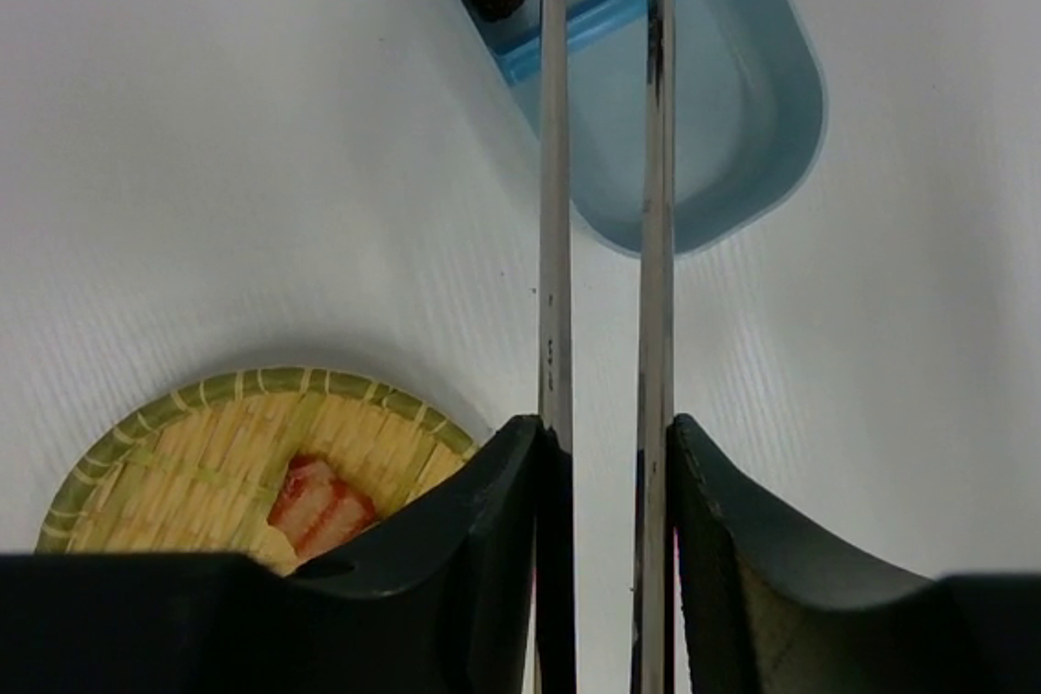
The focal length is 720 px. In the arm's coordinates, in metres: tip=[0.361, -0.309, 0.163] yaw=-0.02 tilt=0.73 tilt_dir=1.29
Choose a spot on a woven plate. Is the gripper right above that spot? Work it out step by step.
Woven plate: at (186, 476)
Where the gripper would land: (523, 328)
Offset right in the image ≈ -0.127 m
Offset up in the image ≈ -0.049 m
Image right, in the arm's axes = (cos(yaw), sin(yaw)) = (cos(-0.02), sin(-0.02)) = (1.000, -0.020)
Image up, in the arm's axes = (-sin(yaw), cos(yaw)) = (0.020, 1.000)
Move = offset right · image right + offset up · image up = -0.127 · (1.000, -0.020) + (-0.049) · (0.020, 1.000) = (-0.128, -0.046) m
Target = tip + move = (0.361, -0.309) + (-0.128, -0.046) = (0.233, -0.355) m
Distance to move = √((-0.128)² + (-0.046)²) = 0.136 m
Lined up (within 0.02 m)? 0.136 ≥ 0.02, so no
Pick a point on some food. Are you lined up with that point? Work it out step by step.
Food: at (320, 513)
Where the gripper would land: (523, 328)
Offset right in the image ≈ -0.081 m
Offset up in the image ≈ -0.066 m
Image right, in the arm's axes = (cos(yaw), sin(yaw)) = (cos(-0.02), sin(-0.02)) = (1.000, -0.020)
Image up, in the arm's axes = (-sin(yaw), cos(yaw)) = (0.020, 1.000)
Move = offset right · image right + offset up · image up = -0.081 · (1.000, -0.020) + (-0.066) · (0.020, 1.000) = (-0.082, -0.064) m
Target = tip + move = (0.361, -0.309) + (-0.082, -0.064) = (0.279, -0.373) m
Distance to move = √((-0.082)² + (-0.064)²) = 0.104 m
Lined up (within 0.02 m)? 0.104 ≥ 0.02, so no
